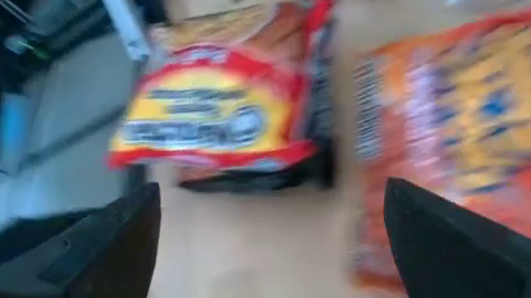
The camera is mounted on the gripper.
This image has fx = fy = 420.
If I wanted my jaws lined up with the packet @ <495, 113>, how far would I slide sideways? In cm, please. 10.2 cm right
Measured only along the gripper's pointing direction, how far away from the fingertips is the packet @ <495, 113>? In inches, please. 2.8 in
